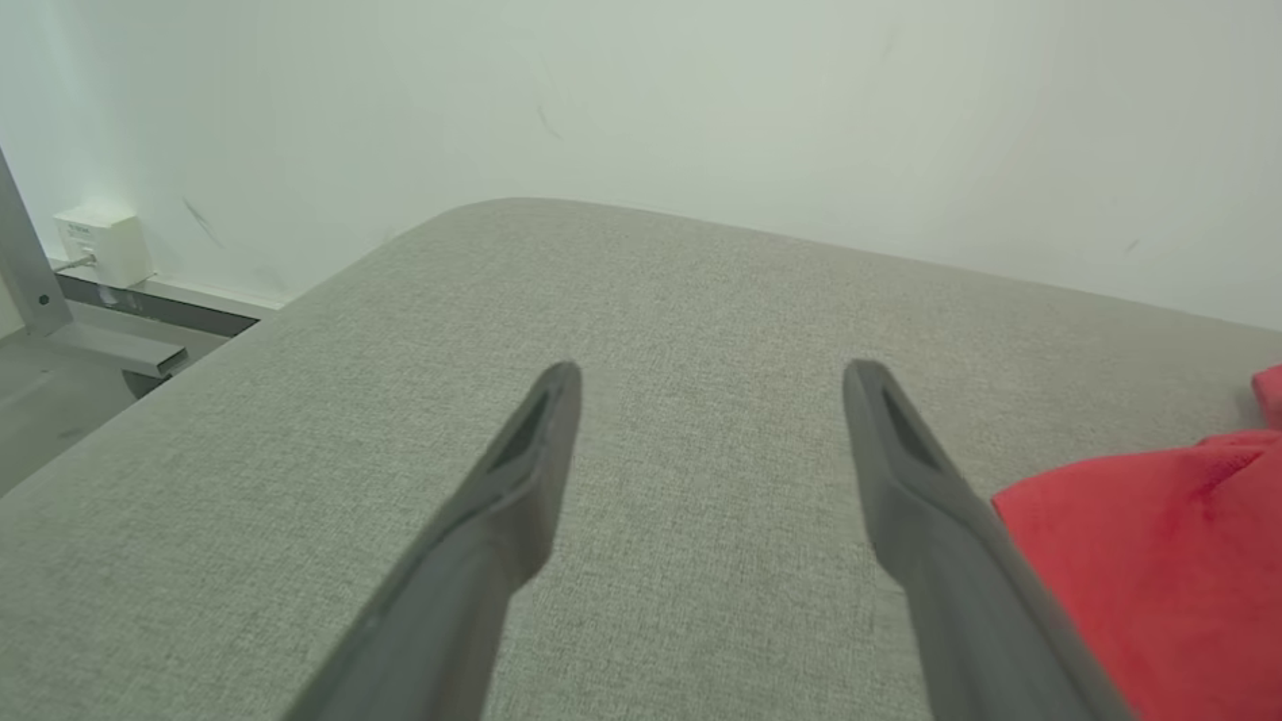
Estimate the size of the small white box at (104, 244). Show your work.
Real span: about 11.3 cm
Opposite edges: (91, 204), (118, 288)
Span in the image = sqrt((118 - 91)^2 + (288 - 204)^2) = 88 px
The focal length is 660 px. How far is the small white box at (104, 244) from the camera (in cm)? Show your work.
Depth = focal length * real span / span in the image = 660 * 11.3 / 88 = 84.8 cm
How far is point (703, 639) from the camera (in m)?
0.215
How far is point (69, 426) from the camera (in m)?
0.733
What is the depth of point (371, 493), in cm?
24.5
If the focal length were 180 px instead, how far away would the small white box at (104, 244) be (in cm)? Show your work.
Depth = focal length * real span / span in the image = 180 * 11.3 / 88 = 23.1 cm
